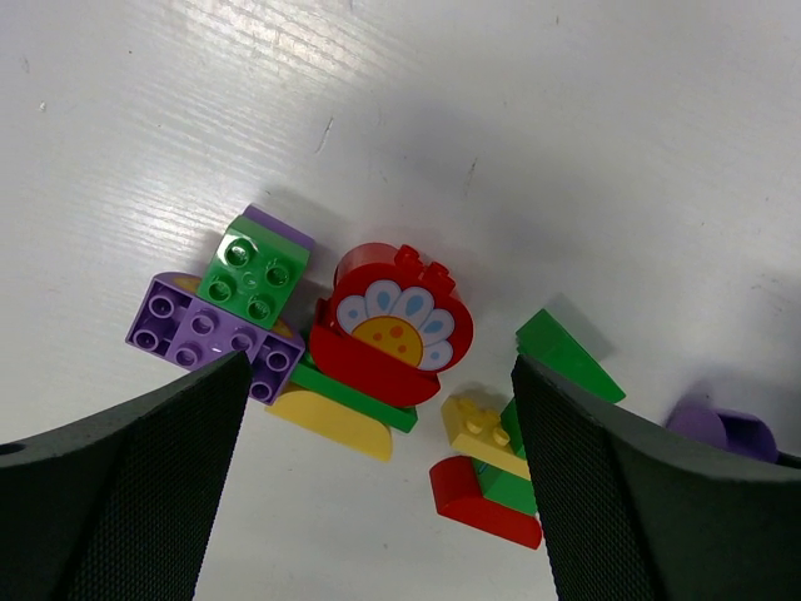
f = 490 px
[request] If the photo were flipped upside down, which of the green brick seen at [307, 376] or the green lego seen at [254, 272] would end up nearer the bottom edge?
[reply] the green lego
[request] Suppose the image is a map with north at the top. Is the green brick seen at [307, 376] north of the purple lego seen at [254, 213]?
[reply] no
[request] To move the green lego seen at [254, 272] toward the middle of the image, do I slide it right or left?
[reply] right
